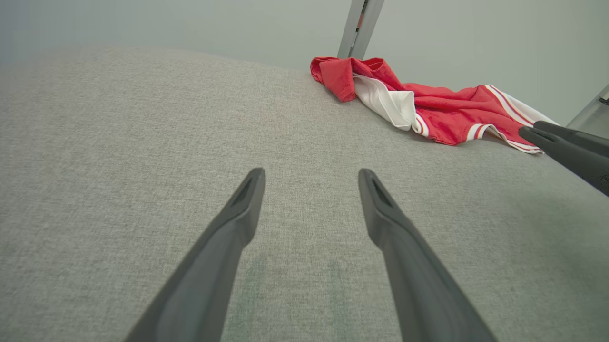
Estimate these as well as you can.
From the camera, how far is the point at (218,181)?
6.8 inches
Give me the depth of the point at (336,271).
5.7 inches
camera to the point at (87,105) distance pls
8.2 inches
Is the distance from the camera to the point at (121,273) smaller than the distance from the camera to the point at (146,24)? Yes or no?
Yes
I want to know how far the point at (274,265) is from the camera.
5.6 inches
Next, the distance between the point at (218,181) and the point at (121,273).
3.1 inches
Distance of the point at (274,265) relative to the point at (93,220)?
4.5 inches
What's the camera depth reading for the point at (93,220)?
5.4 inches
